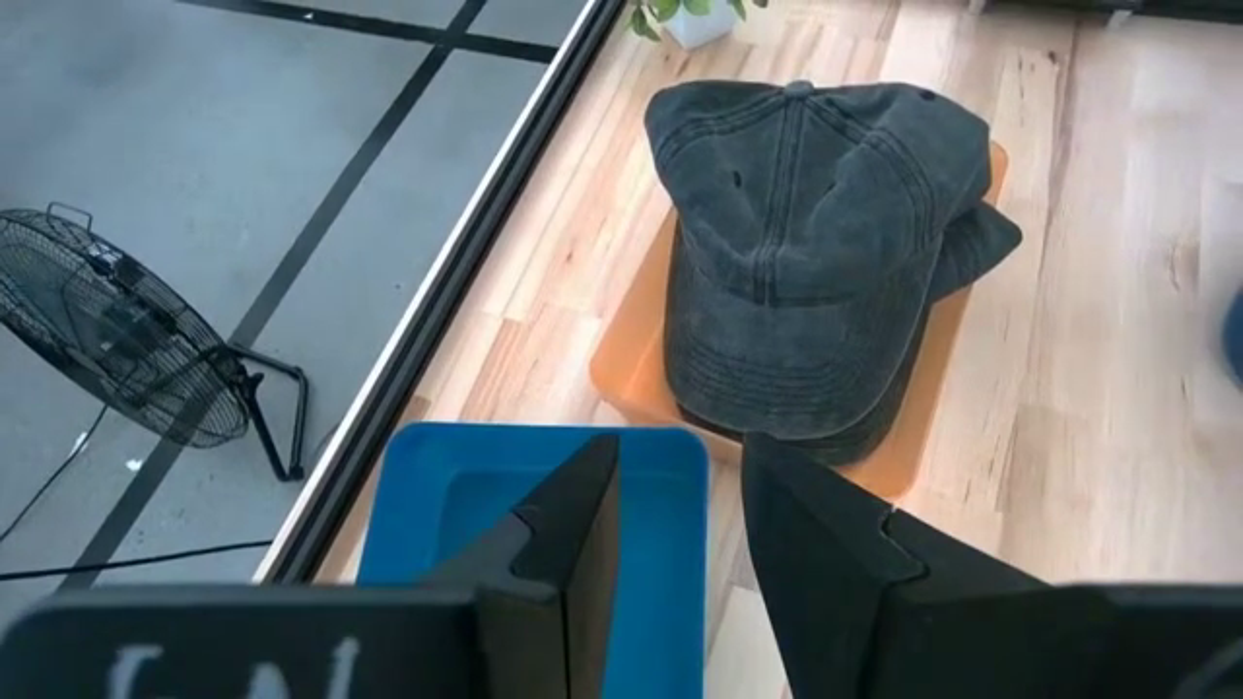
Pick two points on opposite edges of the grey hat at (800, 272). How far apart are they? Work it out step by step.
True size ≈ 17.7 cm
Edges: (671, 272), (983, 272)
Size in the image = 983 - 671 = 312 px
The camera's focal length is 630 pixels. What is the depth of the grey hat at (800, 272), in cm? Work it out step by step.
Distance from the camera = focal length · true size / size in the image = 630 · 17.7 / 312 = 35.7 cm
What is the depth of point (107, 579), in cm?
131.0
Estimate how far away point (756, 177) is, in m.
0.362
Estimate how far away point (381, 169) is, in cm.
179.6
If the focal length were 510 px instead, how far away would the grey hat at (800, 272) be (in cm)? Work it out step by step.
Distance from the camera = focal length · true size / size in the image = 510 · 17.7 / 312 = 28.9 cm
